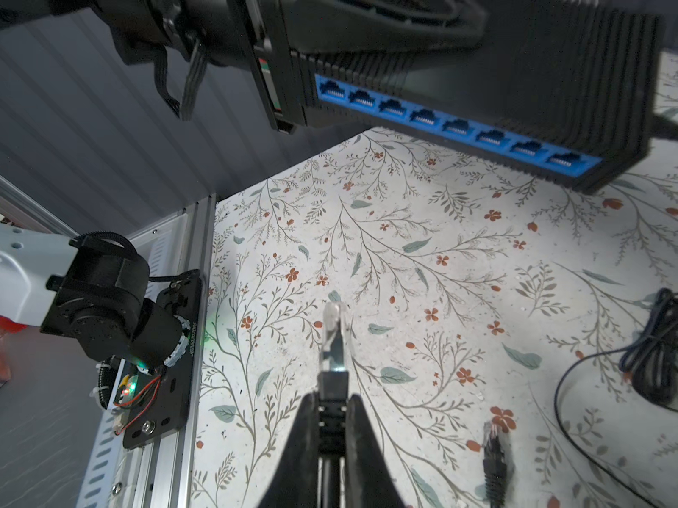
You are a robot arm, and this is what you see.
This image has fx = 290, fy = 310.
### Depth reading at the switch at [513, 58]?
115 mm

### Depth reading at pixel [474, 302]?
276 mm

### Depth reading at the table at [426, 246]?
333 mm

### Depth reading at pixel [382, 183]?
423 mm

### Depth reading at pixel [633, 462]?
186 mm

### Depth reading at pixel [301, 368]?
293 mm

